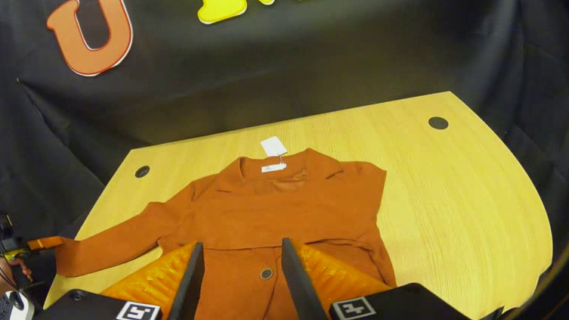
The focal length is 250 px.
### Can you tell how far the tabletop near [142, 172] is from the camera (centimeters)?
Somewhere near 64.6 cm.

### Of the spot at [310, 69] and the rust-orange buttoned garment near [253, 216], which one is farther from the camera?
I'd go with the spot at [310, 69].

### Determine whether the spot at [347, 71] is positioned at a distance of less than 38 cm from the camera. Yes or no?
No.

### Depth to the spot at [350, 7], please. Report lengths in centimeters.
Approximately 43.5 cm.

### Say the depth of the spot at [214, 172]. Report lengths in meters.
Approximately 0.582 m.

